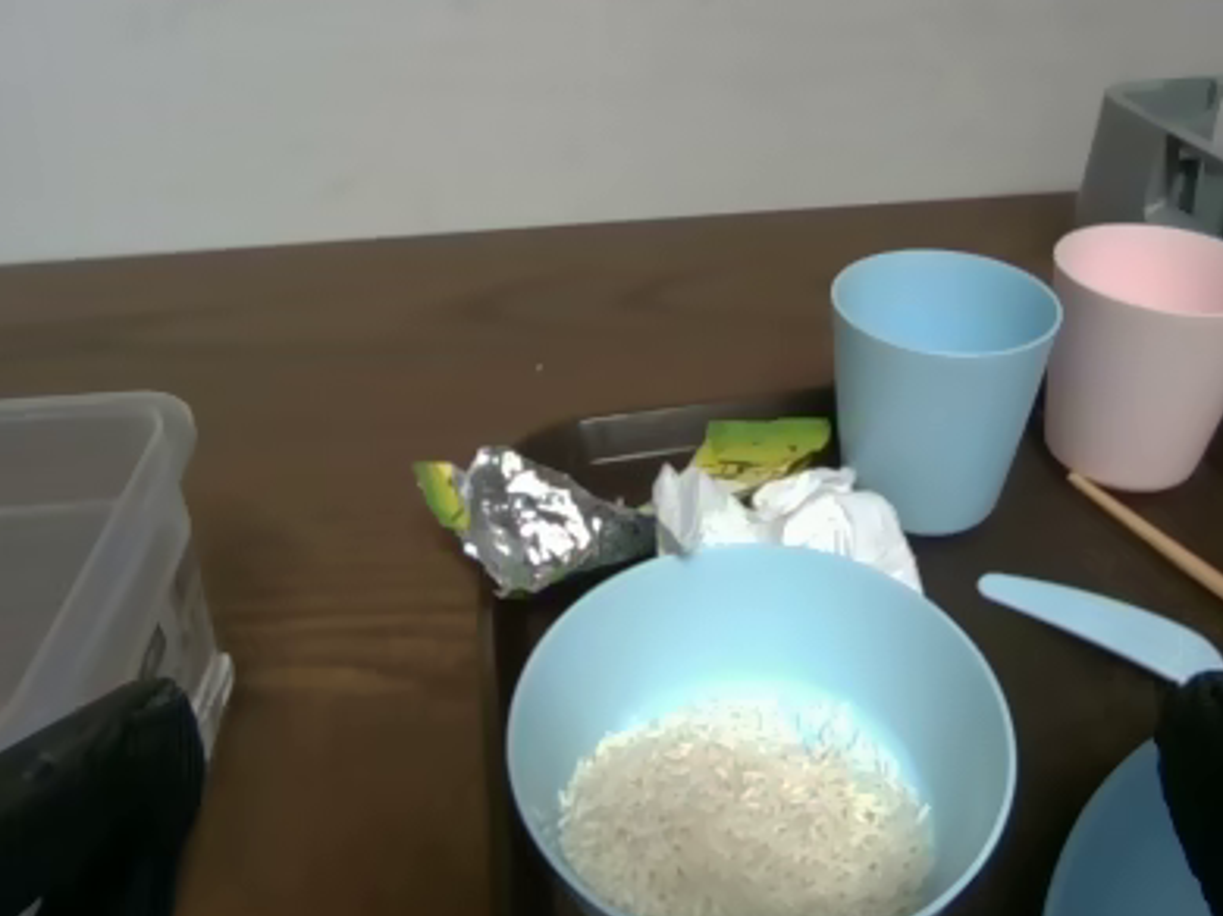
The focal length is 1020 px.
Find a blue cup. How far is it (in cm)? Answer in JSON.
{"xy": [945, 318], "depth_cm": 36.8}
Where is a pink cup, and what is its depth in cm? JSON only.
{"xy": [1121, 384], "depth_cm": 35.2}
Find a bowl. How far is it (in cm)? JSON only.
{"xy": [751, 619], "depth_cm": 28.5}
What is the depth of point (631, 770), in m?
0.258
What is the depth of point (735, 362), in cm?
47.0
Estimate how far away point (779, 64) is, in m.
0.584
